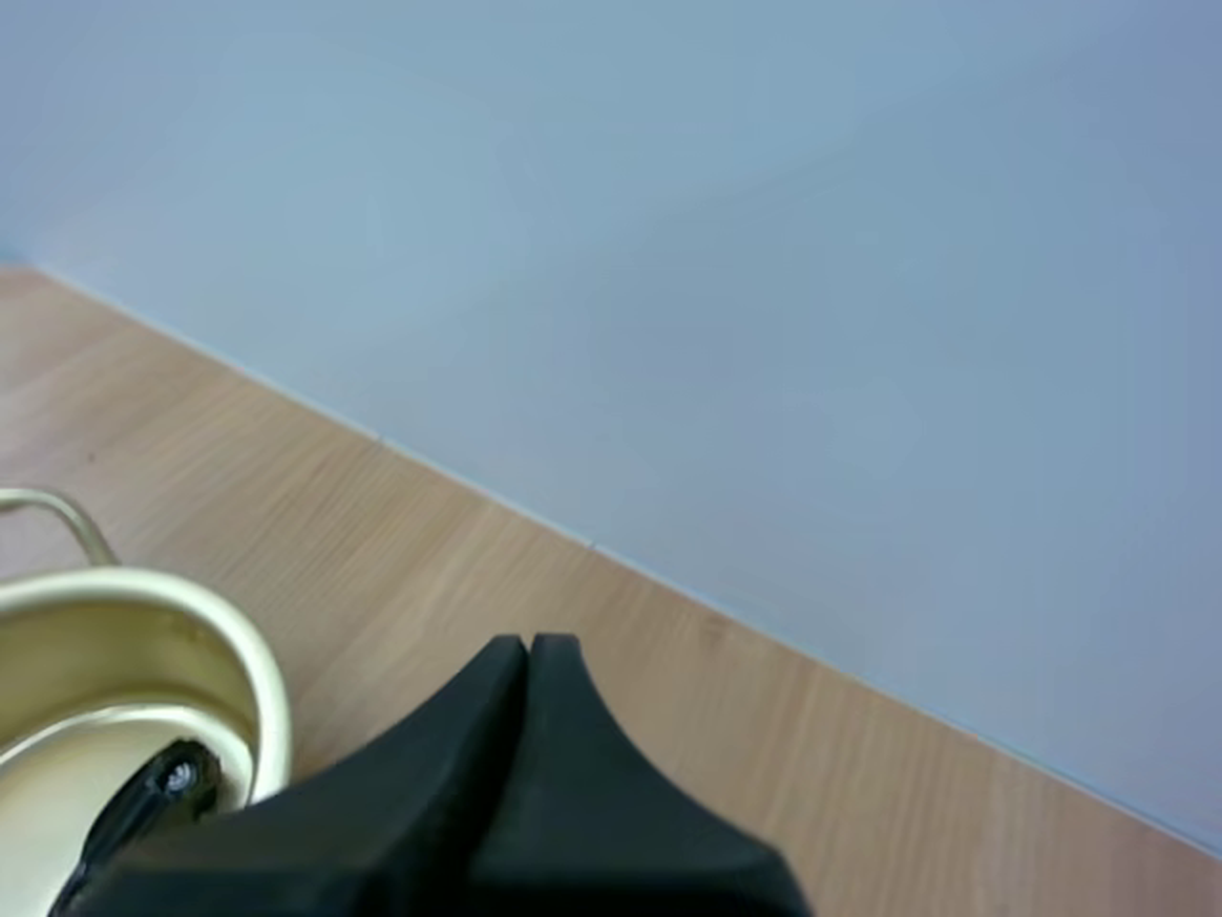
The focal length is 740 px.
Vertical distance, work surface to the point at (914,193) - 21.9 cm
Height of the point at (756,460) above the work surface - 10.4 cm
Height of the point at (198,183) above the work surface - 12.4 cm
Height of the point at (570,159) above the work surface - 19.7 cm
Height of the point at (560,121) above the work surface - 20.9 cm
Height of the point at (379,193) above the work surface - 15.7 cm
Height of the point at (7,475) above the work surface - 0.0 cm
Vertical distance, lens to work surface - 30.6 cm
